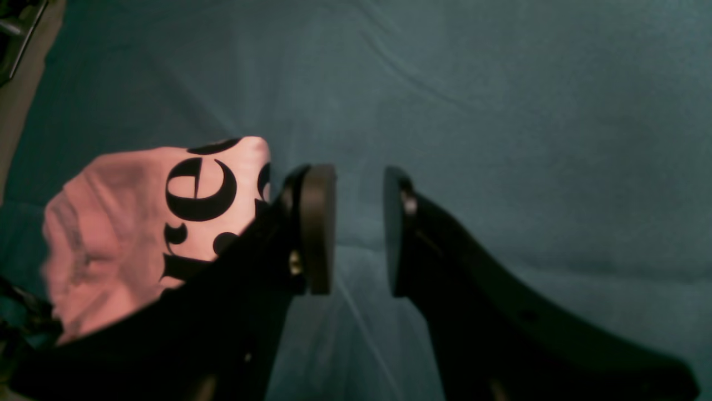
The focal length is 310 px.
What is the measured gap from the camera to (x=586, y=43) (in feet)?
0.55

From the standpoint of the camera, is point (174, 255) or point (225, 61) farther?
point (225, 61)

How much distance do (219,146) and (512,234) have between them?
0.18m

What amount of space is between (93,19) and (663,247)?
67.4 cm

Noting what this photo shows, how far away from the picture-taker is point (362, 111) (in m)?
0.22

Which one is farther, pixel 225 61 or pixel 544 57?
pixel 225 61

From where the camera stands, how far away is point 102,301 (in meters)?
0.24

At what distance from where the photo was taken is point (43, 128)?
0.44m

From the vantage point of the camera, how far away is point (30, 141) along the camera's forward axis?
0.44 metres

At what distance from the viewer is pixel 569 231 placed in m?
0.15

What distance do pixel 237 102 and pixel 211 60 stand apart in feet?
0.23

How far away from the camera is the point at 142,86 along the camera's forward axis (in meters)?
0.35

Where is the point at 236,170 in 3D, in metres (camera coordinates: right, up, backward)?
(-0.076, 0.019, -0.192)

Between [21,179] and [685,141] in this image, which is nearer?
[685,141]

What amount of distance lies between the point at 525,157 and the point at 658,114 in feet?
0.20

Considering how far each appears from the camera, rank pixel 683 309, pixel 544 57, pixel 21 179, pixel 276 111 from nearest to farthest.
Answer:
1. pixel 683 309
2. pixel 544 57
3. pixel 276 111
4. pixel 21 179

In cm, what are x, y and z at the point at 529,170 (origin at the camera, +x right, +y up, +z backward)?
(9.3, 1.6, -16.3)

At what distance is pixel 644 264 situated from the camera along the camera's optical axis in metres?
0.14

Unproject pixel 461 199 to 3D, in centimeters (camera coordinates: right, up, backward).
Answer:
(5.9, 0.1, -17.3)

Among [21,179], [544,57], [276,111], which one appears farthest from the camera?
[21,179]

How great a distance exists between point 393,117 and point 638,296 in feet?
0.52

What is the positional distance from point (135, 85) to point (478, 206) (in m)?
0.41

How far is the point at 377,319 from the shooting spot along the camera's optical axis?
180mm
